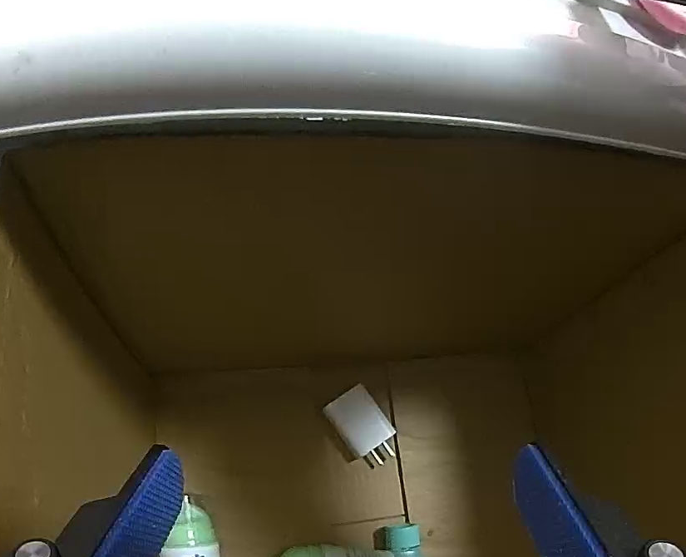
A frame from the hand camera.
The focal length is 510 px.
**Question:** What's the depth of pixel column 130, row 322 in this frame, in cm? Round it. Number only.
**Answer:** 29

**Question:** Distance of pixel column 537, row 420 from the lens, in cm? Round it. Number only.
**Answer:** 43

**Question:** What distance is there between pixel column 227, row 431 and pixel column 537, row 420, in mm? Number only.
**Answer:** 275

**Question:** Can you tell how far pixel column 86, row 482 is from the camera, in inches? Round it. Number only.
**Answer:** 8

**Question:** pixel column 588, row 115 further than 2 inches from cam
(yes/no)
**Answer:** yes

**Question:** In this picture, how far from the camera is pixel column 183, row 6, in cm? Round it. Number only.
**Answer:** 11

